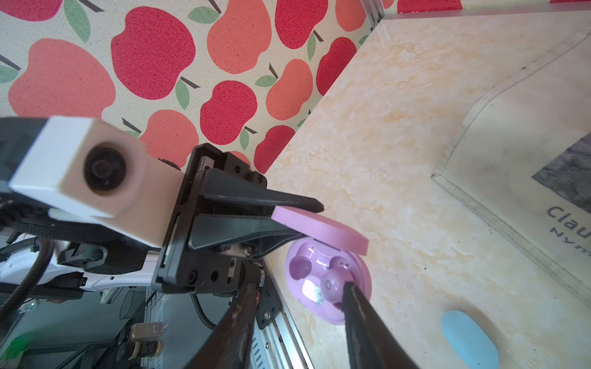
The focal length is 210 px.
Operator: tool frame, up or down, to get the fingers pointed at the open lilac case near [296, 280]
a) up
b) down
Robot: b
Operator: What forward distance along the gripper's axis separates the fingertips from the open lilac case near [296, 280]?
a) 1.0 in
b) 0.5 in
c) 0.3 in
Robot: a
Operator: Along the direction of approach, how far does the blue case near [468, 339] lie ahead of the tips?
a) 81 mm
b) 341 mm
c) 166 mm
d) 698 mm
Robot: a
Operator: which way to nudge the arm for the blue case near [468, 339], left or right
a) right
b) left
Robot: a
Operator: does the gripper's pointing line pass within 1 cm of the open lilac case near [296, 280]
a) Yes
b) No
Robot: b
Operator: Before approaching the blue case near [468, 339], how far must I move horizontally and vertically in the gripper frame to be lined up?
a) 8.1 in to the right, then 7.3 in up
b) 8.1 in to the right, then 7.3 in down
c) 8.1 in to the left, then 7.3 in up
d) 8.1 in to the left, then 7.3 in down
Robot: b
